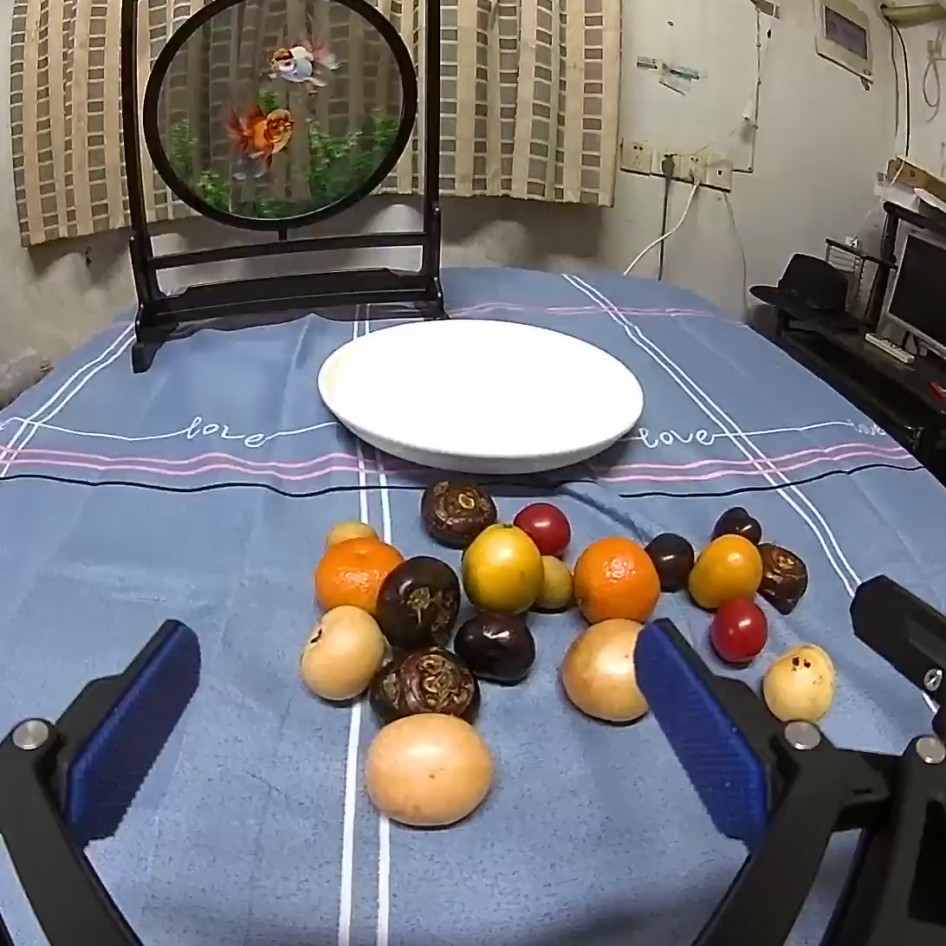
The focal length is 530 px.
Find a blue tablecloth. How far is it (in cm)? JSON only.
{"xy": [68, 612], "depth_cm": 23.8}
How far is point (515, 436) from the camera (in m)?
0.386
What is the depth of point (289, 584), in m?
0.270
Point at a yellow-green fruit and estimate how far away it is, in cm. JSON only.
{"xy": [501, 566], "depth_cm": 23.0}
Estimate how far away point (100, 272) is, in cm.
113.7
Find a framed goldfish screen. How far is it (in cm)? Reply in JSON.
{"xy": [282, 106], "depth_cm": 46.8}
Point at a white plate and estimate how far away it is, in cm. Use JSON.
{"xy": [480, 392], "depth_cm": 44.9}
